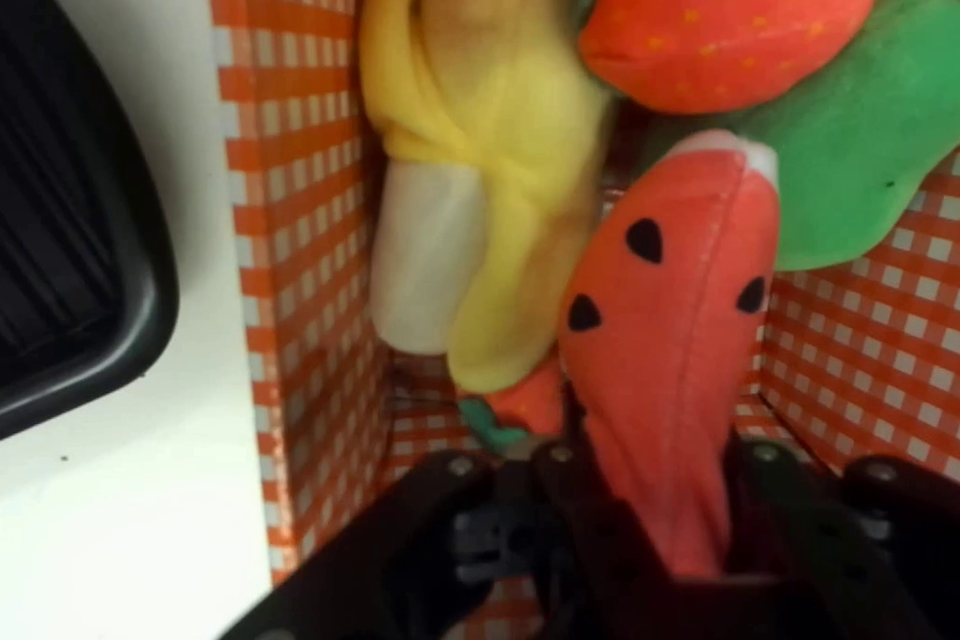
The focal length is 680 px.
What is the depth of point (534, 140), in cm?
14.3
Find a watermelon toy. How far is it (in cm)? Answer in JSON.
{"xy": [677, 298], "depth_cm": 13.2}
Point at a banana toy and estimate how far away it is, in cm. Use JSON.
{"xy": [518, 187], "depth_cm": 14.6}
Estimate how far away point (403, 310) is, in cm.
16.3
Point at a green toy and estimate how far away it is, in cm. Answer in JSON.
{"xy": [890, 140], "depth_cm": 14.7}
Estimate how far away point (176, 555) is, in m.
0.245
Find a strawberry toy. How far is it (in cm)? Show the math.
Pixel: (722, 47)
Endpoints: (582, 57), (832, 57)
Apparent span = 832 - 582 = 250 px
Real span ~ 4.6 cm
Depth = focal length * real span / apparent span = 680 * 4.6 / 250 = 12.5 cm
